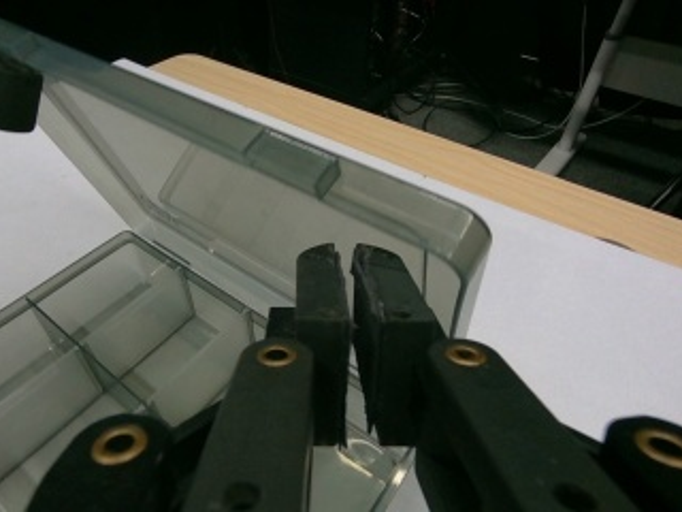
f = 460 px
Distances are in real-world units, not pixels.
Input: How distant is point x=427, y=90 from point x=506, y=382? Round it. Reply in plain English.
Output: Best guess: 196cm.
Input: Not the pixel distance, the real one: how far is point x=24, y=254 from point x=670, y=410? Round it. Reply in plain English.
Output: 39cm or so.
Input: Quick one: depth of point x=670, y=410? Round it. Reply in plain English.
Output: Roughly 24cm from the viewpoint.
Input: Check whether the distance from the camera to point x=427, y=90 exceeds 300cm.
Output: No
